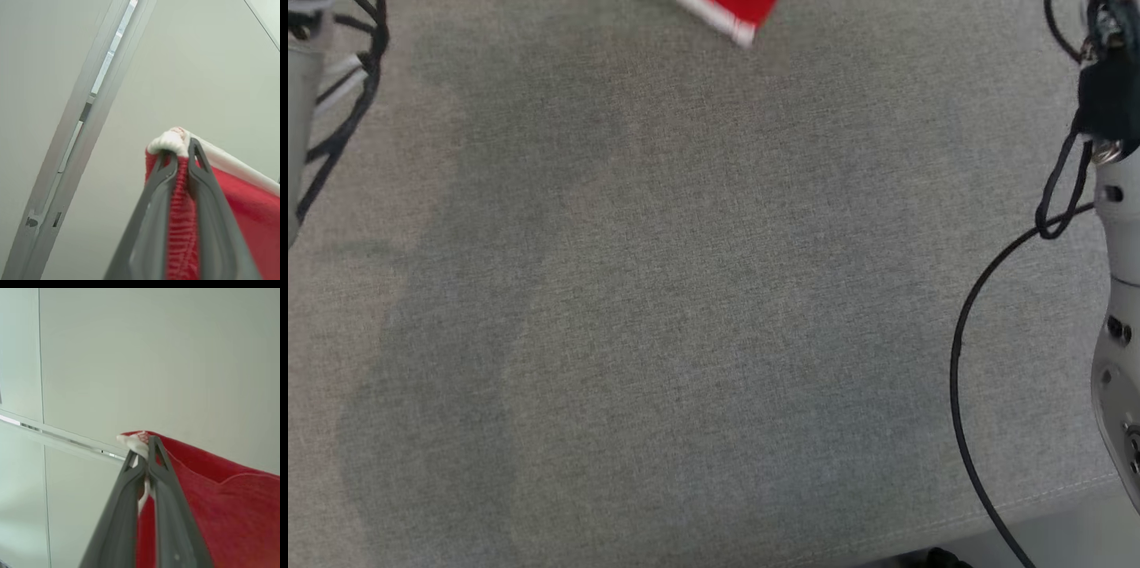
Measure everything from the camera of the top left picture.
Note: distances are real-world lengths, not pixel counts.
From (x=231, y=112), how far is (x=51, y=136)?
53.9 cm

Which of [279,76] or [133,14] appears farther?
[279,76]

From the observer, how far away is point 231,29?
20.94 inches

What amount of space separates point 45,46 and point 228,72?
502mm

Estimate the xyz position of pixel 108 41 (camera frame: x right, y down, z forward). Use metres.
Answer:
(-0.066, -0.212, 0.415)

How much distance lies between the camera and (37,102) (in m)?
0.39

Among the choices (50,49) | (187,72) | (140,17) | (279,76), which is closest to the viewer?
(50,49)

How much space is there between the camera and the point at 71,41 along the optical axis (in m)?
0.39

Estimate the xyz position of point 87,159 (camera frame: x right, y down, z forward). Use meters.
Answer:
(-0.114, 0.042, 0.455)

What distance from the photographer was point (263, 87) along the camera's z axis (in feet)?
2.17

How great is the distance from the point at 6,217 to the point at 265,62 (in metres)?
0.89

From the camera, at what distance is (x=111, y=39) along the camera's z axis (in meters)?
0.42

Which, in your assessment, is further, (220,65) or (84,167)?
(220,65)

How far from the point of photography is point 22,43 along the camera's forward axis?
14.00 inches

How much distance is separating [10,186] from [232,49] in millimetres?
672

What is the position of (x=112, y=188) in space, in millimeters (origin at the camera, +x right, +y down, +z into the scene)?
(-66, 121, 498)

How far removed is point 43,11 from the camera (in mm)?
355

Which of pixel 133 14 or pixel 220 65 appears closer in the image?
pixel 133 14

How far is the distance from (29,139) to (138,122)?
226 millimetres

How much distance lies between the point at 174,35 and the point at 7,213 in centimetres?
53.6

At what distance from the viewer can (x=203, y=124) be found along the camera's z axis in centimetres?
57.7

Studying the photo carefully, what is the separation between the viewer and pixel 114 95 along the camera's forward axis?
448mm

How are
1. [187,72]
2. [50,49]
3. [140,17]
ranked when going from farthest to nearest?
1. [187,72]
2. [140,17]
3. [50,49]
